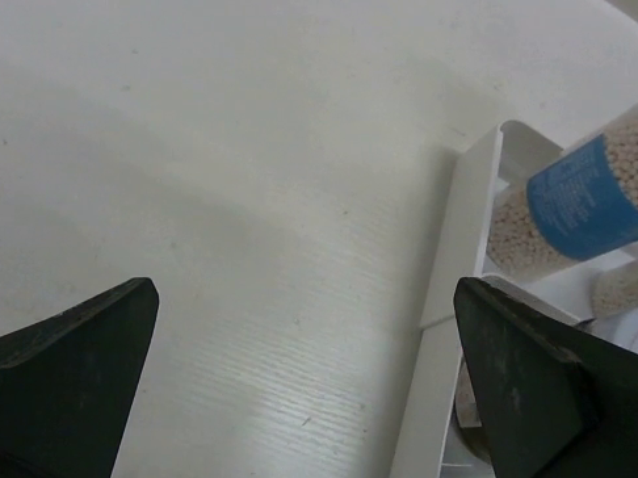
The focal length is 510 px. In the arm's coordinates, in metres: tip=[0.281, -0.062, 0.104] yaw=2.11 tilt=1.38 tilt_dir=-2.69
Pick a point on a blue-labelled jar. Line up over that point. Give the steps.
Blue-labelled jar: pixel (605, 180)
Spot straight below the gripper: (220, 359)
Offset right in the picture ≈ 0.148 m
Offset up in the picture ≈ 0.076 m
Picture right, in the arm's axes = (cos(yaw), sin(yaw)) = (cos(2.11), sin(2.11)) = (-0.513, 0.858)
Picture up, in the arm's axes = (-sin(yaw), cos(yaw)) = (-0.858, -0.513)
Move = offset right · picture right + offset up · picture up = 0.148 · (-0.513, 0.858) + 0.076 · (-0.858, -0.513) = (-0.141, 0.088) m
New position = tip + move = (0.281, -0.062) + (-0.141, 0.088) = (0.140, 0.026) m
Distance to move = √((-0.141)² + 0.088²) = 0.166 m
Already lined up (within 0.02 m)? 0.166 ≥ 0.02, so no
